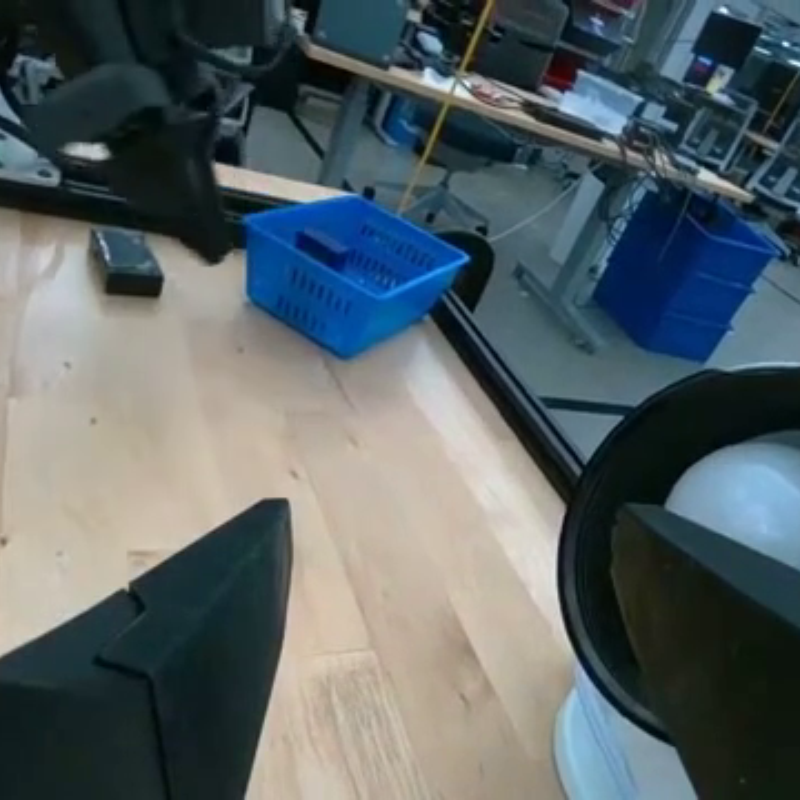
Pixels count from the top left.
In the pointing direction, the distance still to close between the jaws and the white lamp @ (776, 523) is 7.6 cm.
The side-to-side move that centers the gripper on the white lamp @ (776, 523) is 9.8 cm right.
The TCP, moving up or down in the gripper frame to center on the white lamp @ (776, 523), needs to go 4.3 cm down.
